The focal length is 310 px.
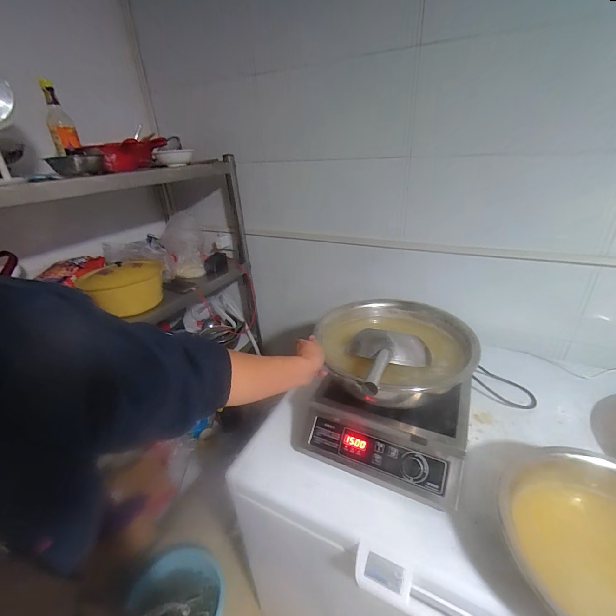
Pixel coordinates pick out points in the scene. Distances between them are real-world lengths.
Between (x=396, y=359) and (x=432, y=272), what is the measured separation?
2.182ft

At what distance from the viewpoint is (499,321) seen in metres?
1.197

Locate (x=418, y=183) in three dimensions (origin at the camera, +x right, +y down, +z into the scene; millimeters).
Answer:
(415, -466, 1167)

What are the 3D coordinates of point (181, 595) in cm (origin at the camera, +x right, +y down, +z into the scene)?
(-46.3, 105.7, 114.4)

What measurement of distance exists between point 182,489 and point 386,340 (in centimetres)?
130.6

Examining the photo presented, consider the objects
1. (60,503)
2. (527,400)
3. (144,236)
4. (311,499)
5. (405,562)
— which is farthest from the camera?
(144,236)

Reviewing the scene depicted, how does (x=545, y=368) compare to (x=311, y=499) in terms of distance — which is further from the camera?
(x=545, y=368)

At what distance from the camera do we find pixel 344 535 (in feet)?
2.095

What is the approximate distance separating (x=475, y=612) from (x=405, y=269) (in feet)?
3.289

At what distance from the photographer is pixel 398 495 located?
0.675 meters

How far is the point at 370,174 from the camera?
118.1 cm

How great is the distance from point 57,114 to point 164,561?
1.594 meters

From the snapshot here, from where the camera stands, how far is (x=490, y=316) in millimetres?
1219

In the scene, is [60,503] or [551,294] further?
[551,294]

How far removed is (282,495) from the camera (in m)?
0.709

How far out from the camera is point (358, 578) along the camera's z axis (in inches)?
22.97

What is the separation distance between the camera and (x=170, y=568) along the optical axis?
1211 mm

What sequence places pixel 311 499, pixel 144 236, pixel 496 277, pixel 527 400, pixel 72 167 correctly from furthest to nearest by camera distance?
pixel 144 236 → pixel 496 277 → pixel 527 400 → pixel 72 167 → pixel 311 499

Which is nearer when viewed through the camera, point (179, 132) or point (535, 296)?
point (535, 296)

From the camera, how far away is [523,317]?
1.149m

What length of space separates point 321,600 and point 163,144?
1.844 metres

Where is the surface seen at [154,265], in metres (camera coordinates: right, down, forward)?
(-0.552, -0.152, 1.123)

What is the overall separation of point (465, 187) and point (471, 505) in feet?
3.315
